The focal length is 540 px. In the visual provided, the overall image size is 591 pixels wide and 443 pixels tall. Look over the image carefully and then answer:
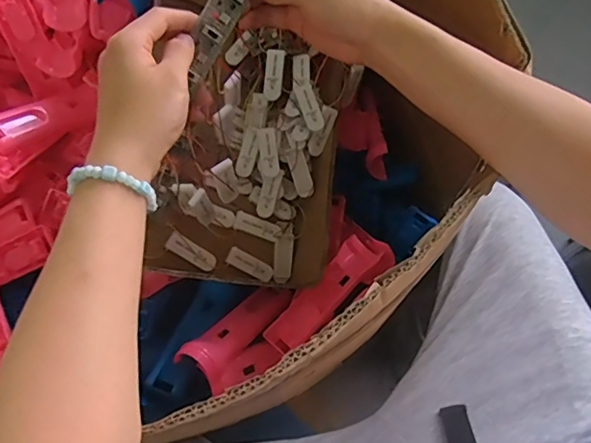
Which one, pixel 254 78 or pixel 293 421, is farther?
pixel 293 421

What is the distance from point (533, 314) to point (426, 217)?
0.528 ft

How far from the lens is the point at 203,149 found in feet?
2.013

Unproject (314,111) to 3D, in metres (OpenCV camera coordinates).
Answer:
(0.022, -0.126, 0.611)

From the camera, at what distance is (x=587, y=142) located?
0.365m

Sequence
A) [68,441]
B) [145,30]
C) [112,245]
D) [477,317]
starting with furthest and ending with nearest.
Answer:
[477,317], [145,30], [112,245], [68,441]

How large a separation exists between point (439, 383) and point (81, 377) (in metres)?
0.356

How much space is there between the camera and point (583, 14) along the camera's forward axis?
142.2 centimetres

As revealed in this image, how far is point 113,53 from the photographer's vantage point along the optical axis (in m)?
0.365

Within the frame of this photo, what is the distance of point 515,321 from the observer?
54.5 centimetres

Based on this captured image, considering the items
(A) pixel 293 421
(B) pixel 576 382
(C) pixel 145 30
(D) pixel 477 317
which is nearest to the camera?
(C) pixel 145 30

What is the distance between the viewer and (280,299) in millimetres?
607

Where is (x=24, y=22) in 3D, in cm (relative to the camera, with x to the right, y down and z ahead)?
(-30.9, -22.7, 62.0)

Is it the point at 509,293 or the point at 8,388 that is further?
the point at 509,293

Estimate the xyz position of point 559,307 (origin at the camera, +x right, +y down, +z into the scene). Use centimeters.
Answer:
(27.2, 8.9, 54.5)

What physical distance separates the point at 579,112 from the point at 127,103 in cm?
31.3

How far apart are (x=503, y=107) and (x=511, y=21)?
4.13 inches

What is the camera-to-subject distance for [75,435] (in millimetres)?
281

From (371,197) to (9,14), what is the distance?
0.475 m

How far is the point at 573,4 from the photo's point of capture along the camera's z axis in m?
1.430

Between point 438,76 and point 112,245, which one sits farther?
point 438,76

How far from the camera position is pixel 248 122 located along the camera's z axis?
2.082ft
